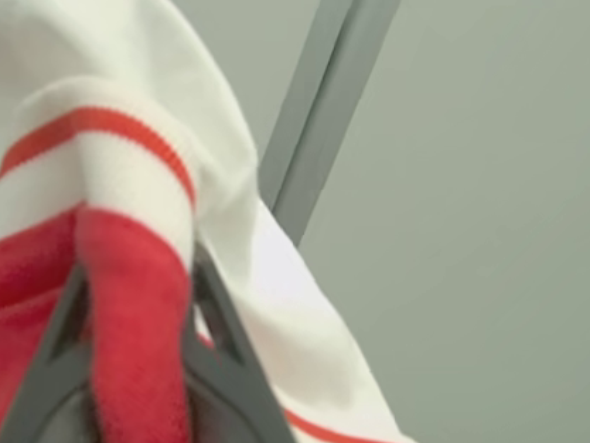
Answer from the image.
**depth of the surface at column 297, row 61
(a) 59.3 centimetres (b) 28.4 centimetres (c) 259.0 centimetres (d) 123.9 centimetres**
(a)

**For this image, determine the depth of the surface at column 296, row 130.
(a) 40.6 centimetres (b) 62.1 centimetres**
(b)

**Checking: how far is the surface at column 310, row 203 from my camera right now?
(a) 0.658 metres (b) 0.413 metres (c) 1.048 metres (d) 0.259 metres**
(a)

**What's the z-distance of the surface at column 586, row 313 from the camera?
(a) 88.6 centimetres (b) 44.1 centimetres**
(a)

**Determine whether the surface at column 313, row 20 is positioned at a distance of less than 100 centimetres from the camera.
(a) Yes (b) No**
(a)

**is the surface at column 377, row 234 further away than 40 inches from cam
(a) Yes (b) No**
(b)

